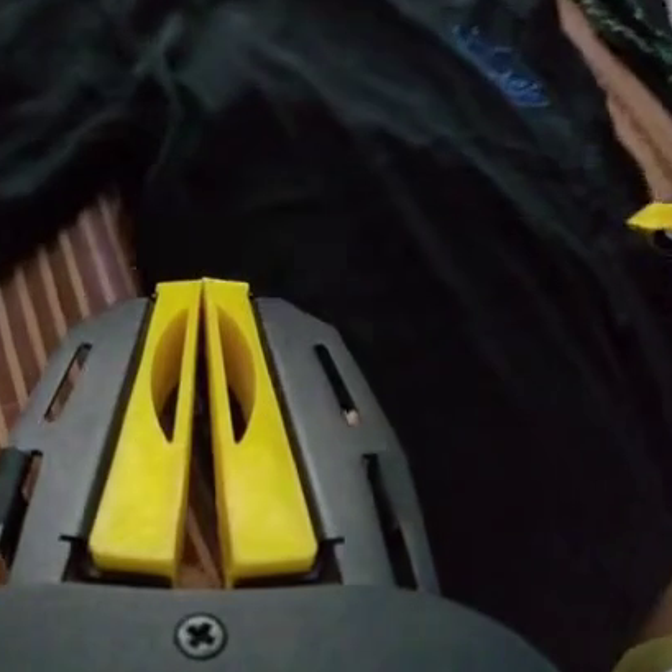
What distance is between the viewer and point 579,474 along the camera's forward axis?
11.09 inches

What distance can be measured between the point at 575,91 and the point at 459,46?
9.28 inches

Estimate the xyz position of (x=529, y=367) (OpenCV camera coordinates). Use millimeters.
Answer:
(121, 20, 284)

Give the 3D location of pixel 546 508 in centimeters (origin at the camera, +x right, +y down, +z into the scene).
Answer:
(12.8, 10.0, 25.9)

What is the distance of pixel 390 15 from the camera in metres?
0.355

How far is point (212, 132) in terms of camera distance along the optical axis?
0.215 metres

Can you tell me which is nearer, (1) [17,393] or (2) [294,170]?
(1) [17,393]

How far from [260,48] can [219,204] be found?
0.137m

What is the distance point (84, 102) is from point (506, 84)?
426 mm

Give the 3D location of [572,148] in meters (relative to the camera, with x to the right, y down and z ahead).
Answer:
(0.265, -0.187, 0.454)

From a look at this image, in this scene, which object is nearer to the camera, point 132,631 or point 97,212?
point 132,631

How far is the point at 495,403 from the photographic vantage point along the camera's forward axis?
0.852ft

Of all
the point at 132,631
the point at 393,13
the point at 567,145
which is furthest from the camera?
the point at 567,145

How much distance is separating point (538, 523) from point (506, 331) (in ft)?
0.372

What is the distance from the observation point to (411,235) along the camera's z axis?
266mm

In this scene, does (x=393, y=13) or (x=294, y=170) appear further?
(x=393, y=13)

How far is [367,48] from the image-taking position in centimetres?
31.8

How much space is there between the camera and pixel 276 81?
9.99 inches

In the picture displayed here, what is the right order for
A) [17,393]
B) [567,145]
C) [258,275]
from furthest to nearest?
[567,145] → [258,275] → [17,393]

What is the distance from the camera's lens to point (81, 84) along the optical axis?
0.600ft

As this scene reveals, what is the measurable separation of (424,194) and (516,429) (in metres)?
0.148

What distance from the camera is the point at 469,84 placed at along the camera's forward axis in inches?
14.73

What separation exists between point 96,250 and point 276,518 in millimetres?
154
